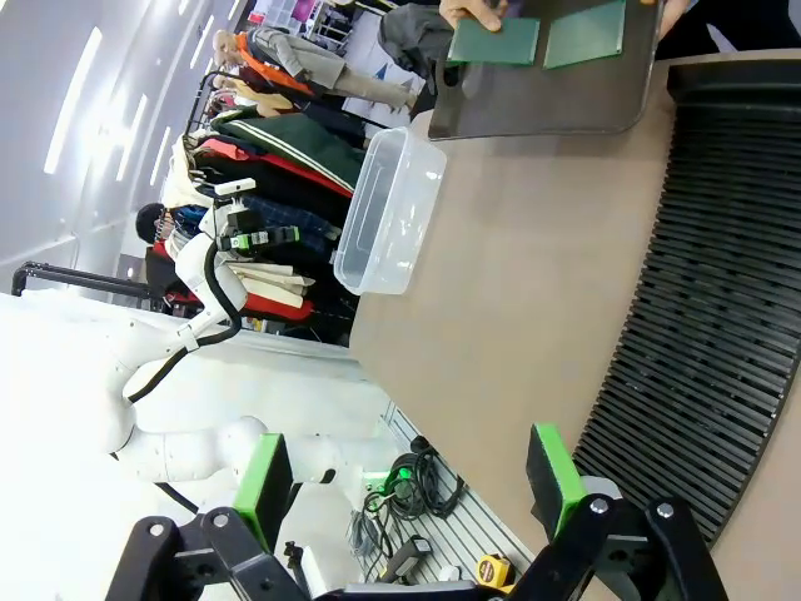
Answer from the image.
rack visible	Yes.
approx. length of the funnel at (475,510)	No funnel visible.
